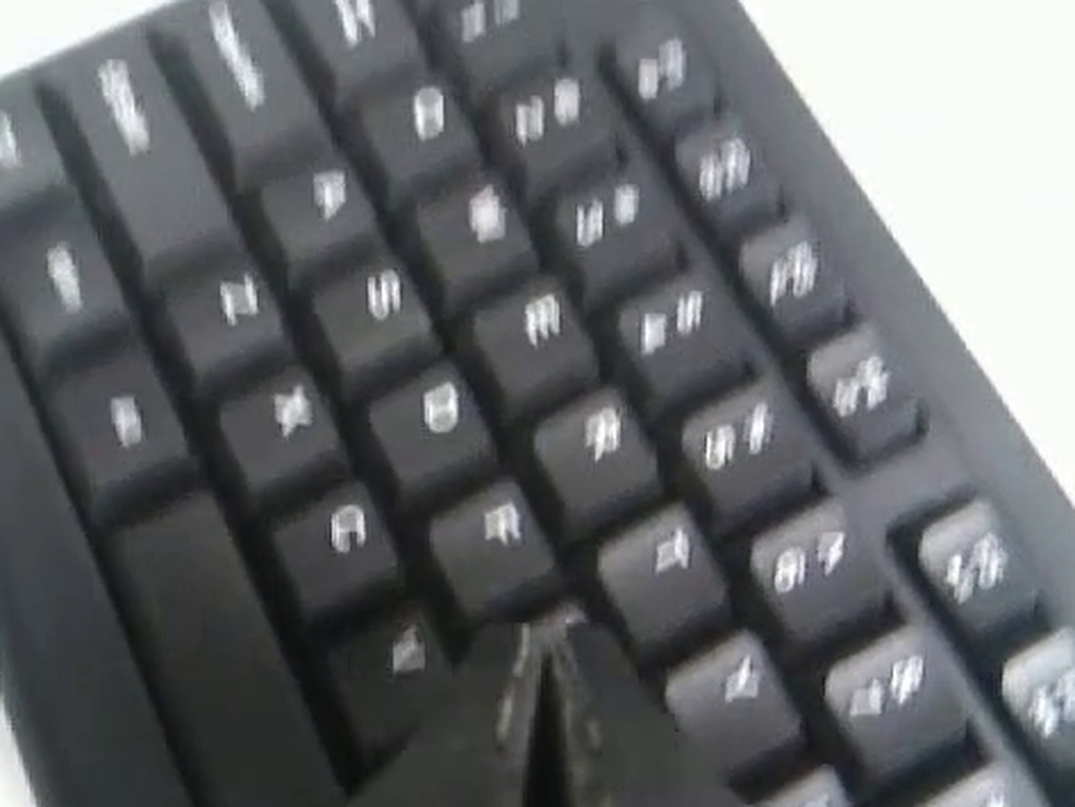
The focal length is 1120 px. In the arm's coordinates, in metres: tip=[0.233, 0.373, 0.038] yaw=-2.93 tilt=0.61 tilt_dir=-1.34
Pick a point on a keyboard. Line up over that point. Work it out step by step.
Keyboard: pixel (385, 303)
Spot straight below the gripper: (537, 760)
Offset right in the picture ~ -0.023 m
Offset up in the picture ~ 0.064 m
Picture right, in the arm's axes = (cos(yaw), sin(yaw)) = (cos(-2.93), sin(-2.93)) = (-0.978, -0.210)
Picture up, in the arm's axes = (-sin(yaw), cos(yaw)) = (0.210, -0.978)
Move = offset right * picture right + offset up * picture up = -0.023 * (-0.978, -0.210) + 0.064 * (0.210, -0.978) = (0.036, -0.058) m
Target = tip + move = (0.233, 0.373) + (0.036, -0.058) = (0.269, 0.315) m
Length of the move = sqrt(0.036**2 + (-0.058)**2) = 0.068 m
Already lined up (within 0.02 m)? 0.068 >= 0.02, so no
